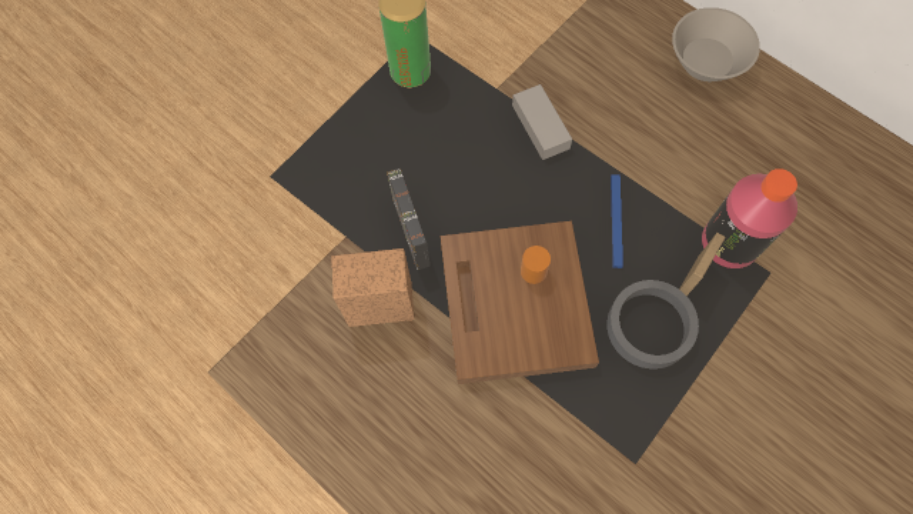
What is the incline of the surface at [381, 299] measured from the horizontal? around 89°
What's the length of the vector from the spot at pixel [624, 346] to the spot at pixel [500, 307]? around 13.9 cm
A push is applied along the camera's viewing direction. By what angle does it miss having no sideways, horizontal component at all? around 22°
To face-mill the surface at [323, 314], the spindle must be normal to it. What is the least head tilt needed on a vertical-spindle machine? around 0°
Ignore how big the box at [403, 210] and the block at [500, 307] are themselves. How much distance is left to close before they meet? around 1.5 cm
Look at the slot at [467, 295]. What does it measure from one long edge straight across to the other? around 1.6 cm
